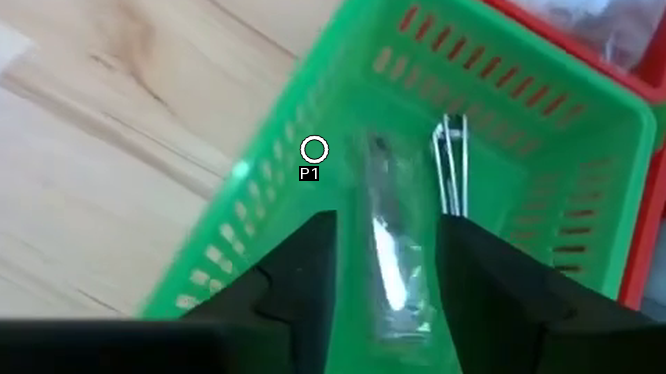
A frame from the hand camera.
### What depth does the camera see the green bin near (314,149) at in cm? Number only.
18.3

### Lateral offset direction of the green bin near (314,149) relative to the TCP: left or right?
left

